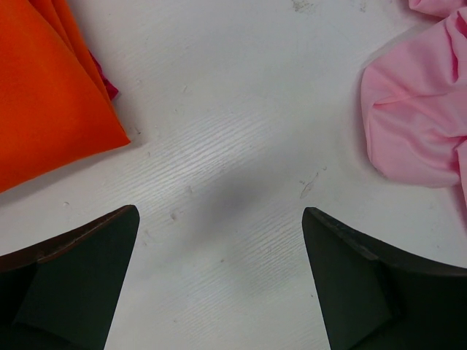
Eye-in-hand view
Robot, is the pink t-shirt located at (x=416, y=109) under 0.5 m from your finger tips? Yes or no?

yes

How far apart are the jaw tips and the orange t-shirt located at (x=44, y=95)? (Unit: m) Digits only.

0.157

